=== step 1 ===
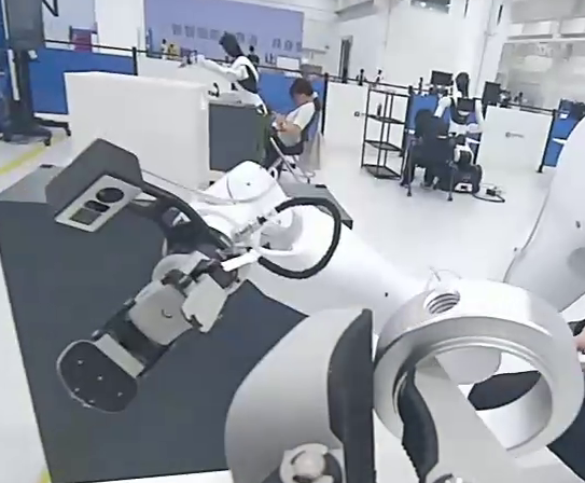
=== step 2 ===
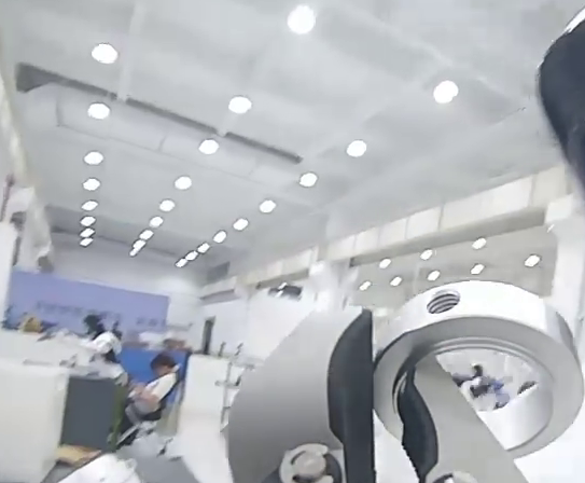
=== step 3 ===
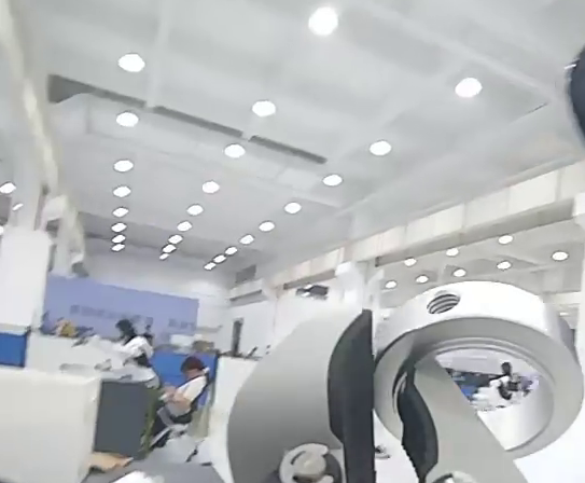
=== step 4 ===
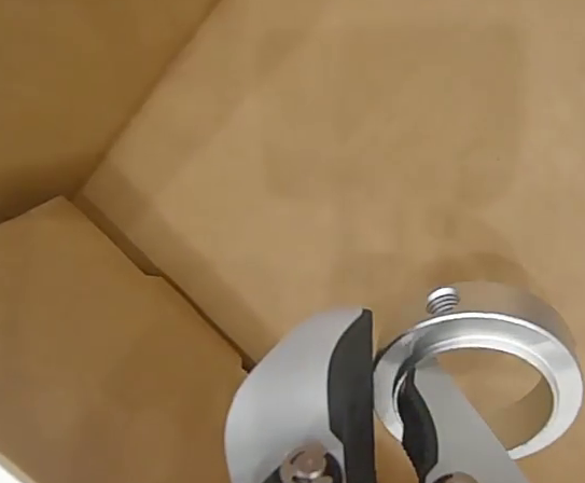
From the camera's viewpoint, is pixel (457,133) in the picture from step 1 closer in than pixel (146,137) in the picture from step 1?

no

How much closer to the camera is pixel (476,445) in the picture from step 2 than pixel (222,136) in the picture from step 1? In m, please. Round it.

3.4 m

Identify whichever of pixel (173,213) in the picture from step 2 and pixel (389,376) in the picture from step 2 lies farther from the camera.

pixel (173,213) in the picture from step 2

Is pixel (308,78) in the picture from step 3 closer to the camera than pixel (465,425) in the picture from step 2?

no

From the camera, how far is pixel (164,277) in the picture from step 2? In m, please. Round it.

approximately 8.6 m

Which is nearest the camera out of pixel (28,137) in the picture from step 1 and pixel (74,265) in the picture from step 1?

pixel (74,265) in the picture from step 1

